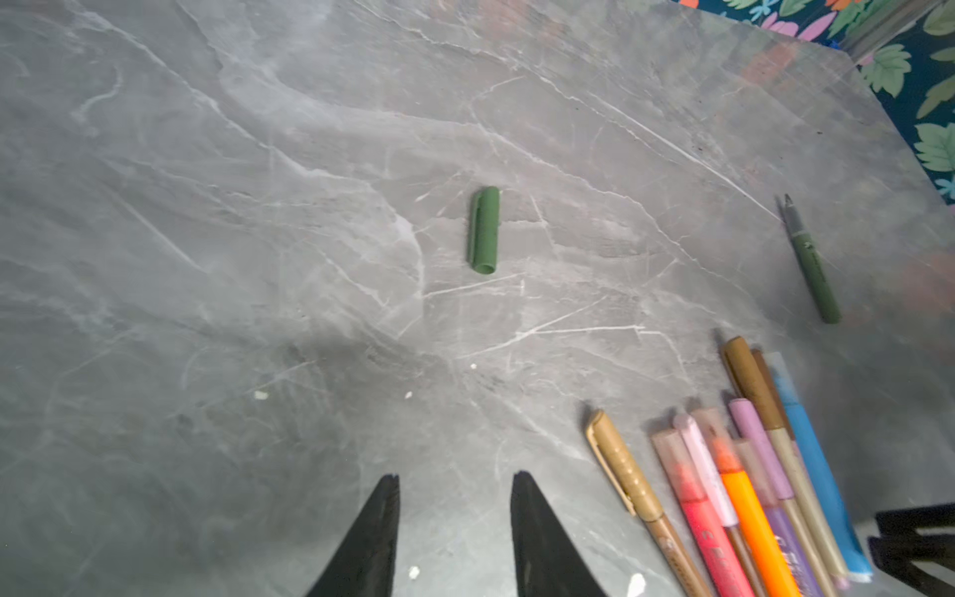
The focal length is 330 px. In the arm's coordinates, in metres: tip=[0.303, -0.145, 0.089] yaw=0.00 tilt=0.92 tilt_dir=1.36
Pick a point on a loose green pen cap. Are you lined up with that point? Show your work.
Loose green pen cap: at (485, 230)
Where the gripper would land, going straight down: (412, 482)
Offset right in the picture ≈ 0.037 m
Offset up in the picture ≈ 0.133 m
Picture right, in the arm's axes = (cos(yaw), sin(yaw)) = (cos(0.00), sin(0.00)) = (1.000, 0.000)
Picture up, in the arm's axes = (-sin(yaw), cos(yaw)) = (0.000, 1.000)
Move = offset right × picture right + offset up × picture up = 0.037 × (1.000, 0.000) + 0.133 × (0.000, 1.000) = (0.037, 0.133) m
Target = tip + move = (0.303, -0.145) + (0.037, 0.133) = (0.340, -0.012) m
Length of the move = √(0.037² + 0.133²) = 0.138 m
Lined up (within 0.02 m)? 0.138 ≥ 0.02, so no
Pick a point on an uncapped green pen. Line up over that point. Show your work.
Uncapped green pen: at (811, 264)
Where the gripper would land, going straight down: (412, 482)
Offset right in the picture ≈ 0.353 m
Offset up in the picture ≈ 0.157 m
Picture right, in the arm's axes = (cos(yaw), sin(yaw)) = (cos(0.00), sin(0.00)) = (1.000, 0.000)
Picture up, in the arm's axes = (-sin(yaw), cos(yaw)) = (0.000, 1.000)
Move = offset right × picture right + offset up × picture up = 0.353 × (1.000, 0.000) + 0.157 × (0.000, 1.000) = (0.353, 0.157) m
Target = tip + move = (0.303, -0.145) + (0.353, 0.157) = (0.656, 0.012) m
Length of the move = √(0.353² + 0.157²) = 0.386 m
Already lined up (within 0.02 m)? 0.386 ≥ 0.02, so no
